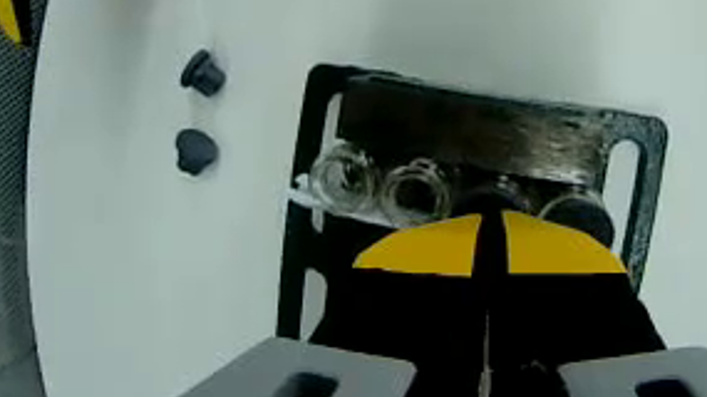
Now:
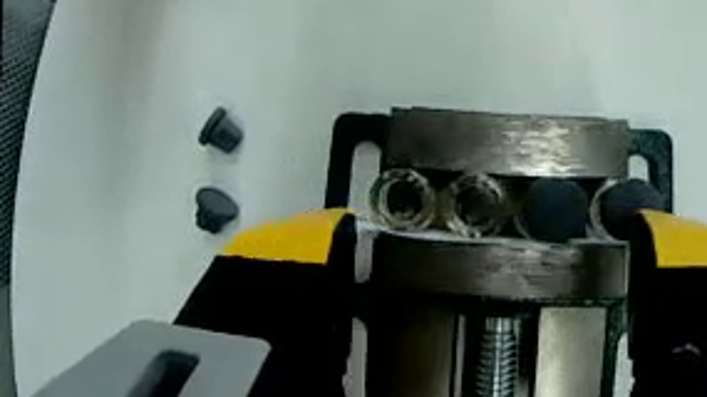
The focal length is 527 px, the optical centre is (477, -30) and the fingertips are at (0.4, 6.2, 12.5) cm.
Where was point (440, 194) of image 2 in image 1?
[384, 177]
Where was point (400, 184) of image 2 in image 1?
[348, 163]
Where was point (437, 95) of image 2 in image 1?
[427, 56]
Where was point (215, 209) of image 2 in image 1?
[195, 151]
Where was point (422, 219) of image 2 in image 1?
[362, 200]
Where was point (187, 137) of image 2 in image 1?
[174, 79]
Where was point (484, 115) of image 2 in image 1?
[448, 94]
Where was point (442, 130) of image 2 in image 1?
[399, 106]
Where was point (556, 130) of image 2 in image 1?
[523, 120]
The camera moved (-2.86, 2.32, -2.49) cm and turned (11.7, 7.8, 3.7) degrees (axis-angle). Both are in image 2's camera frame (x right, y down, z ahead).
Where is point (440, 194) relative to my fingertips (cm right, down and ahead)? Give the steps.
Same point in image 1: (384, 177)
Lens distortion: significant, but it mostly cancels in the depth
With the camera's turn undone = (384, 177) rotated by (-11.7, -7.8, -3.7) degrees = (312, 334)
Parallax in y = 334 − 194 = 140 px
Pixels from centre = 334 − (-30) = 364 px
Depth = (focal length × move down − pixels from centre × move ahead) ÷ parallax = (527 × 2.32 − 364 × (-2.49)) ÷ 140 = (1222.64 − (-906.36)) ÷ 140 = 2129 ÷ 140 = 15.2 cm
Right of the camera ≈ -1.2 cm
Down from the camera ≈ 6.9 cm
Offset = (right, down, depth) − fingertips = (-1.2, 6.9, 15.2) − (0.4, 6.2, 12.5) = (-1.6, 0.7, 2.7) cm
Between the fingers? no
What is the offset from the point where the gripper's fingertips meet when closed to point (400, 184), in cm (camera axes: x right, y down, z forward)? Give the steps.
Same point in image 1: (348, 163)
Lens distortion: significant, but it mostly cancels in the depth
With the camera's turn undone = (348, 163) rotated by (-11.7, -7.8, -3.7) degrees = (268, 322)
Parallax in y = 322 − 184 = 138 px
Pixels from centre = 322 − (-30) = 352 px
Depth = (focal length × move down − pixels from centre × move ahead) ÷ parallax = (527 × 2.32 − 352 × (-2.49)) ÷ 138 = (1222.64 − (-876.48)) ÷ 138 = 2099.12 ÷ 138 = 15.2 cm
Right of the camera ≈ -2.4 cm
Down from the camera ≈ 6.6 cm
Offset = (right, down, depth) − fingertips = (-2.4, 6.6, 15.2) − (0.4, 6.2, 12.5) = (-2.8, 0.4, 2.7) cm
Between the fingers? no
